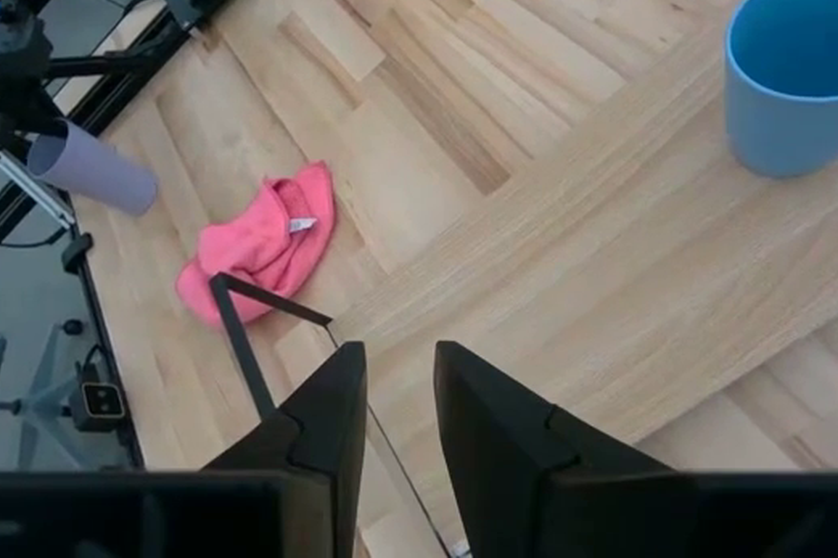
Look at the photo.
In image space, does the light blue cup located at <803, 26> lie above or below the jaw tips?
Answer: In the photo, the light blue cup located at <803, 26> is above the jaw tips.
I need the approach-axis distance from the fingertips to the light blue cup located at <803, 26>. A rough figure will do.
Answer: The light blue cup located at <803, 26> is 20 cm ahead.
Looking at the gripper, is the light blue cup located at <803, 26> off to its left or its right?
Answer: Should be right.
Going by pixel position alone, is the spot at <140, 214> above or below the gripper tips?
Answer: In the photo, the spot at <140, 214> is above the gripper tips.
